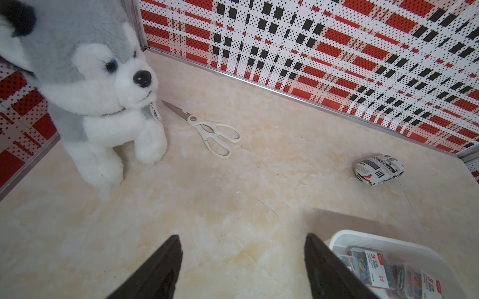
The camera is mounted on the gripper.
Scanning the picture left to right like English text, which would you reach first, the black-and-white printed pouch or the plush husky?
The plush husky.
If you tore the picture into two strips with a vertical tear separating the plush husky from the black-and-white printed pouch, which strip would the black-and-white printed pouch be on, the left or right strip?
Right.
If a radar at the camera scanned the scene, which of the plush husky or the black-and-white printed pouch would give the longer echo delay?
The black-and-white printed pouch.
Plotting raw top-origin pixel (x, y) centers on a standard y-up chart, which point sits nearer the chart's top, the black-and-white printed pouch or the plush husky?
The black-and-white printed pouch.
